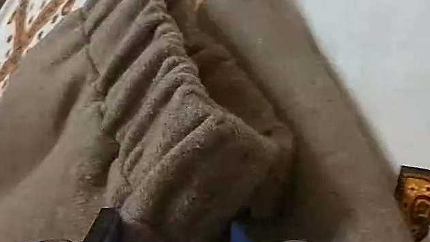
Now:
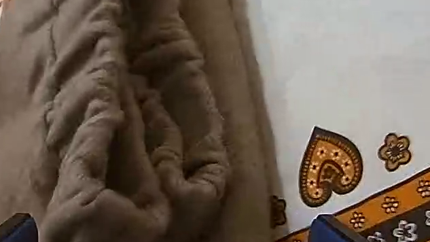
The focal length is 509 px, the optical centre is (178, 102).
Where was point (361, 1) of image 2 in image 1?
[429, 41]
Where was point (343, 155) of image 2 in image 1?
out of view
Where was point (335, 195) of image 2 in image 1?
out of view
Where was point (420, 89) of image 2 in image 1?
out of view
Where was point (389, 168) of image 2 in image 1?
out of view
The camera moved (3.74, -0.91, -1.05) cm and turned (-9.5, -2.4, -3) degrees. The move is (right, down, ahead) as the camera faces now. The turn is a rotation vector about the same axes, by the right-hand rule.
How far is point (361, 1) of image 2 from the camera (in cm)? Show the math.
In image 1: (429, 41)
Lens distortion: too large to triangulate
Depth ≈ 17.6 cm
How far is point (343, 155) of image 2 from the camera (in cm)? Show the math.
In image 1: out of view, so can't triangulate
Depth ≈ 16.3 cm
